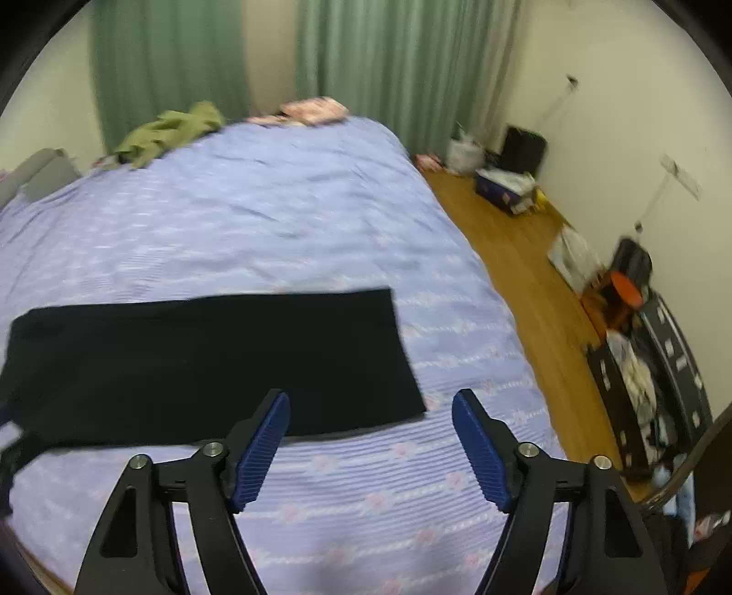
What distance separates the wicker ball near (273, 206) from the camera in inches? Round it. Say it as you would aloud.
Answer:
Not in the image.
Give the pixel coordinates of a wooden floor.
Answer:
(526, 256)
